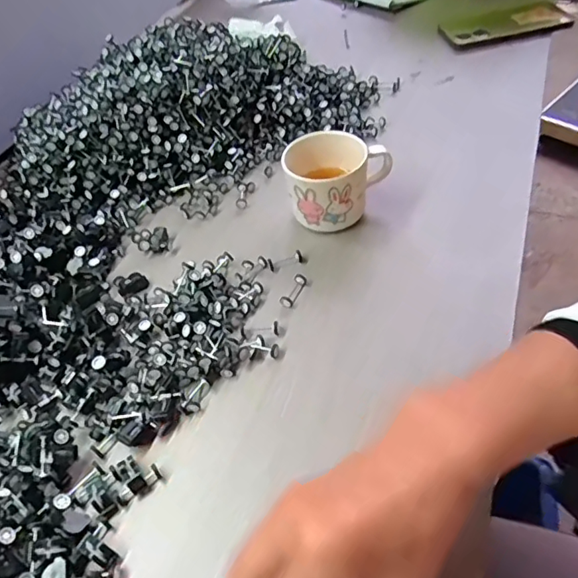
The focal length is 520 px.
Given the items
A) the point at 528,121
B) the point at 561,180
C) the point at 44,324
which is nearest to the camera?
the point at 44,324

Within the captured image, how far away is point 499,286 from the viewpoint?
0.425m

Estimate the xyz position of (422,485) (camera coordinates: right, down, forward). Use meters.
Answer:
(0.060, 0.089, 0.235)

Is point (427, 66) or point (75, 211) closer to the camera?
point (75, 211)

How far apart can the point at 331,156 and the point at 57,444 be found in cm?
32.6

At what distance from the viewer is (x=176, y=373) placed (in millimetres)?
386

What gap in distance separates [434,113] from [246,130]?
0.864ft

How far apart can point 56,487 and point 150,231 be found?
0.247 meters

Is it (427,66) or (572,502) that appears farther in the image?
(427,66)

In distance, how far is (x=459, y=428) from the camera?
0.840ft

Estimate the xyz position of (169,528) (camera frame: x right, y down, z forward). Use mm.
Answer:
(-74, 147, 322)

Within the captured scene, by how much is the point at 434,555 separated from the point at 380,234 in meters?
0.308

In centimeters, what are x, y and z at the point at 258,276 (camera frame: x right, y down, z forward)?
(-2.7, -1.1, 45.6)

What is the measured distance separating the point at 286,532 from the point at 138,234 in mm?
346

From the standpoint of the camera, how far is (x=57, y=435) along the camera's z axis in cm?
34.7

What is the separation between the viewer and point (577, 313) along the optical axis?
0.294 metres

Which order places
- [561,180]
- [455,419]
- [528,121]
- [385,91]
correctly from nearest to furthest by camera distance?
[455,419] < [528,121] < [385,91] < [561,180]

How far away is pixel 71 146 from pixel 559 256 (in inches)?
48.96

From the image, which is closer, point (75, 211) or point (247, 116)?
point (75, 211)

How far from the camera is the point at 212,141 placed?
0.551 metres

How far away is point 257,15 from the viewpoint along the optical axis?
83.6 centimetres

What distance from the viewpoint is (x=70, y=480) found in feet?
1.156

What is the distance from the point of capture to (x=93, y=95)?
0.522m
